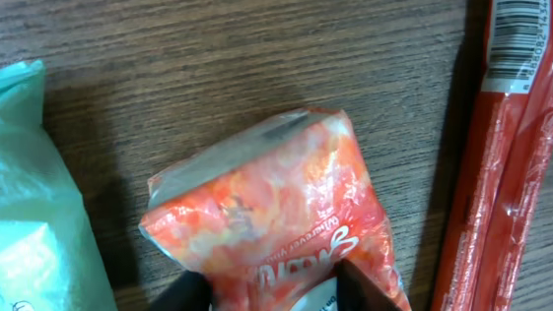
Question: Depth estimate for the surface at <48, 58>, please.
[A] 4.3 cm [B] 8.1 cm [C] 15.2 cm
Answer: [B] 8.1 cm

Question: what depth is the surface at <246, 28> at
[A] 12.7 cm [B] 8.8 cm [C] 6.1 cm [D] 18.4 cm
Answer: [B] 8.8 cm

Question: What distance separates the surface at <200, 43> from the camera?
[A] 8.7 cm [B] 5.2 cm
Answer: [A] 8.7 cm

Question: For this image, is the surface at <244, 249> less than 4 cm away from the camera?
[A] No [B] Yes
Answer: [A] No

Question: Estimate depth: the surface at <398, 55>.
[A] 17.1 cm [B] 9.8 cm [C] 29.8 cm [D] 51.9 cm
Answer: [B] 9.8 cm

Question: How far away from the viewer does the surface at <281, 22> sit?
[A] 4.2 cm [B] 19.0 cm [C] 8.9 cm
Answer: [C] 8.9 cm

